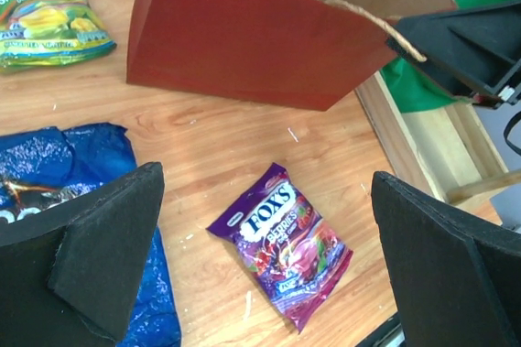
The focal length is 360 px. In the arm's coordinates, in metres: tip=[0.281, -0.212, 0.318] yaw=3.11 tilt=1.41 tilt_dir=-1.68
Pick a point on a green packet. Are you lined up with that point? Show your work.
Green packet: pixel (35, 17)
Spot straight below the gripper: (148, 268)
Offset right in the image: about -0.184 m
Offset up in the image: about 0.254 m
Image right, in the arm's axes = (cos(yaw), sin(yaw)) = (cos(3.11), sin(3.11)) = (-1.000, 0.032)
Image up, in the arm's axes = (-sin(yaw), cos(yaw)) = (-0.032, -1.000)
Move = offset right * image right + offset up * image up = -0.184 * (-1.000, 0.032) + 0.254 * (-0.032, -1.000) = (0.176, -0.260) m
Target = tip + move = (0.281, -0.212) + (0.176, -0.260) = (0.457, -0.472) m
Distance to move = sqrt(0.176^2 + (-0.260)^2) = 0.314 m
Lined up (within 0.02 m)? 0.314 >= 0.02, so no
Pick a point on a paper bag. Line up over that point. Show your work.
Paper bag: pixel (234, 21)
Spot straight below the gripper: (148, 268)
Offset right in the image: about 0.016 m
Offset up in the image: about 0.210 m
Image right, in the arm's axes = (cos(yaw), sin(yaw)) = (cos(3.11), sin(3.11)) = (-1.000, 0.032)
Image up, in the arm's axes = (-sin(yaw), cos(yaw)) = (-0.032, -1.000)
Move = offset right * image right + offset up * image up = 0.016 * (-1.000, 0.032) + 0.210 * (-0.032, -1.000) = (-0.023, -0.209) m
Target = tip + move = (0.281, -0.212) + (-0.023, -0.209) = (0.258, -0.421) m
Distance to move = sqrt((-0.023)^2 + (-0.209)^2) = 0.210 m
Lined up already (within 0.02 m)? 0.210 >= 0.02, so no
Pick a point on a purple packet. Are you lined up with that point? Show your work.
Purple packet: pixel (287, 245)
Spot straight below the gripper: (148, 268)
Offset right in the image: about 0.159 m
Offset up in the image: about 0.038 m
Image right, in the arm's axes = (cos(yaw), sin(yaw)) = (cos(3.11), sin(3.11)) = (-1.000, 0.032)
Image up, in the arm's axes = (-sin(yaw), cos(yaw)) = (-0.032, -1.000)
Move = offset right * image right + offset up * image up = 0.159 * (-1.000, 0.032) + 0.038 * (-0.032, -1.000) = (-0.160, -0.033) m
Target = tip + move = (0.281, -0.212) + (-0.160, -0.033) = (0.121, -0.245) m
Distance to move = sqrt((-0.160)^2 + (-0.033)^2) = 0.163 m
Lined up (within 0.02 m)? 0.163 >= 0.02, so no
